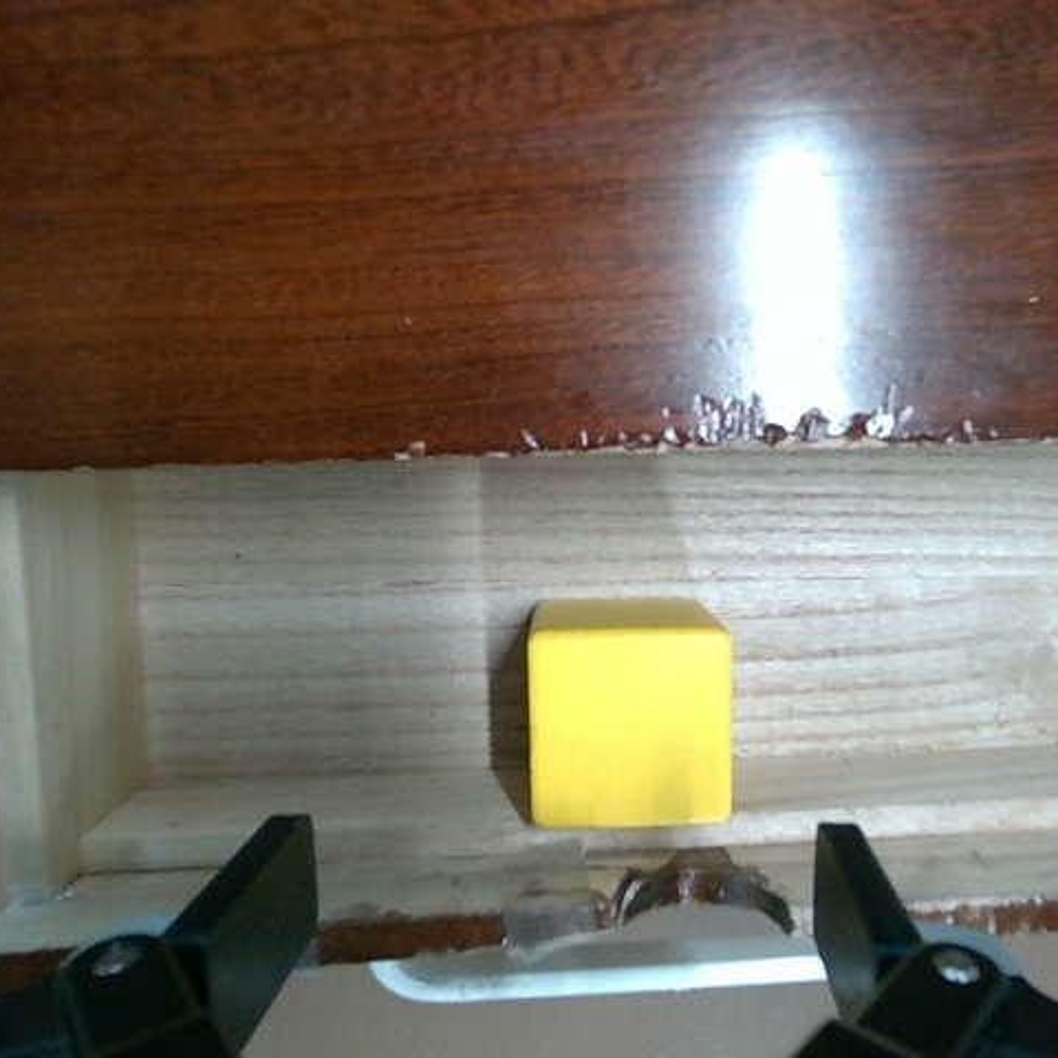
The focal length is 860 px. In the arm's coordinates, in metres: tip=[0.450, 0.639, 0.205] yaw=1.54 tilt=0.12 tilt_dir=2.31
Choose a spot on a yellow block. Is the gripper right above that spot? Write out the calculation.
Yellow block: at (631, 673)
Spot straight below the gripper: (568, 770)
Error right in the picture ≈ 0.015 m
Error up in the picture ≈ 0.024 m
Picture right, in the arm's axes = (cos(yaw), sin(yaw)) = (cos(1.54), sin(1.54)) = (0.031, 1.000)
Picture up, in the arm's axes = (-sin(yaw), cos(yaw)) = (-1.000, 0.031)
Move = error right × picture right + error up × picture up = 0.015 × (0.031, 1.000) + 0.024 × (-1.000, 0.031) = (-0.024, 0.016) m
New position = tip + move = (0.450, 0.639) + (-0.024, 0.016) = (0.426, 0.655) m
Length of the move = √((-0.024)² + 0.016²) = 0.029 m
Lined up (within 0.02 m)? 0.029 ≥ 0.02, so no
